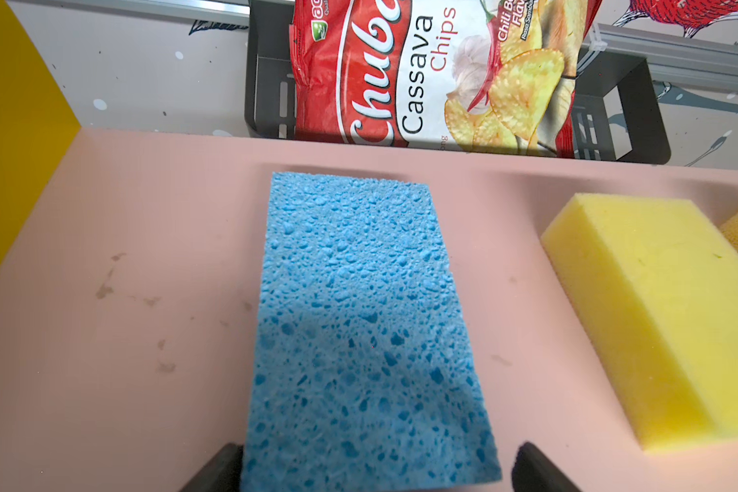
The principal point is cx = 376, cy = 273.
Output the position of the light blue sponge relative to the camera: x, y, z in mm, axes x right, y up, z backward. (-4, 1, -122)
